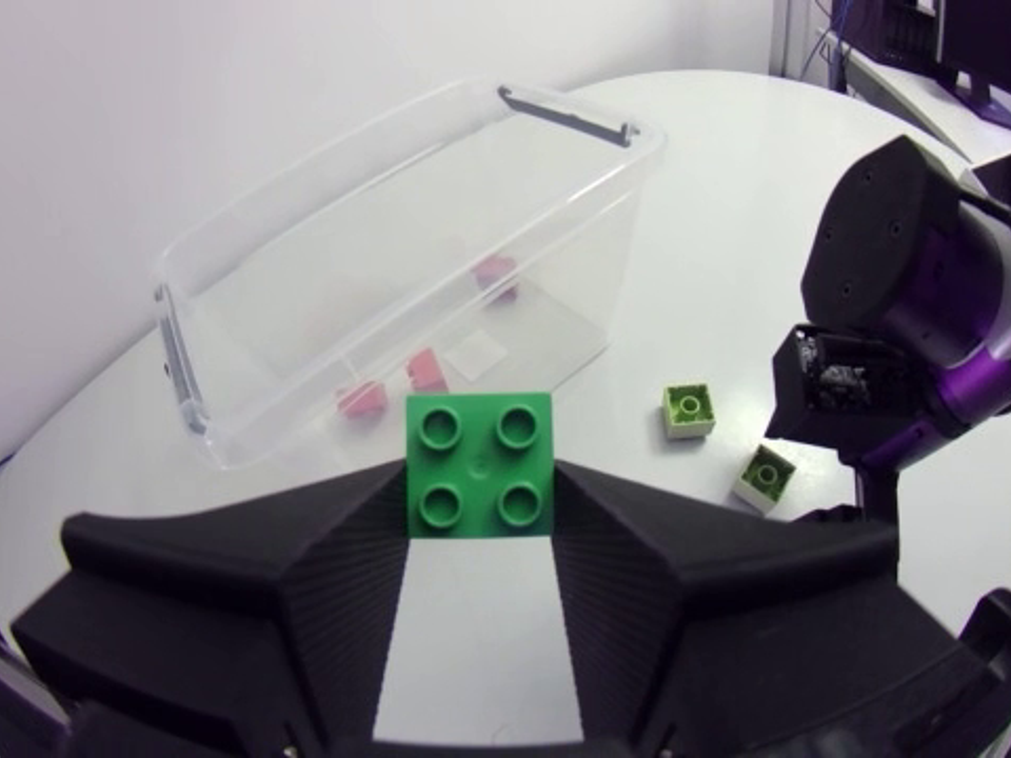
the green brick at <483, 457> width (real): 3.2 cm
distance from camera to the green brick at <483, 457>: 10.1 cm
